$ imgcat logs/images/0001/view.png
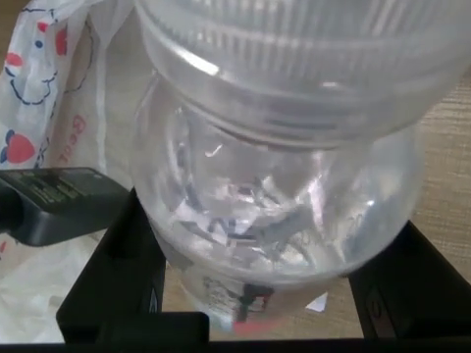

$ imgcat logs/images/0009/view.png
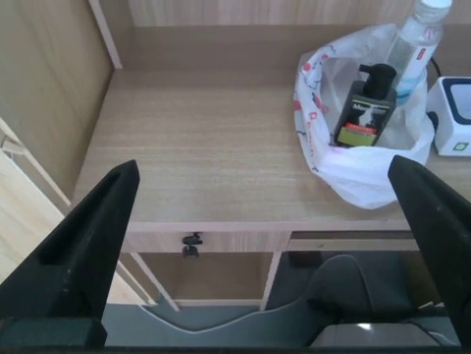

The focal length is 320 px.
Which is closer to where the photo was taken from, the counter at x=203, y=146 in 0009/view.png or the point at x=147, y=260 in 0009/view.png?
counter at x=203, y=146 in 0009/view.png
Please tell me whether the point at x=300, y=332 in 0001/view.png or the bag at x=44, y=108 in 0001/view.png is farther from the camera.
bag at x=44, y=108 in 0001/view.png
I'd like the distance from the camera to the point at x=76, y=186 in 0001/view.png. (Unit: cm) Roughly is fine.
26
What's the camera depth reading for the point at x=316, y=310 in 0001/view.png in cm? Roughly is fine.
24
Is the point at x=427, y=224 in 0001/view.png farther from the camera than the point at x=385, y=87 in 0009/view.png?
no
